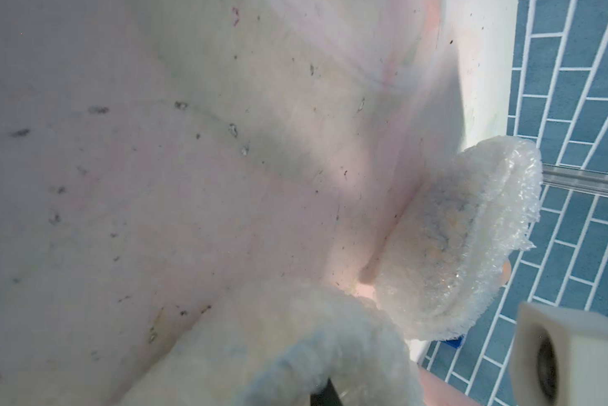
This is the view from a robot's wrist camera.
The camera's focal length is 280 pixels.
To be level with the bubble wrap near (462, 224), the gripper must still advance 11.4 centimeters.
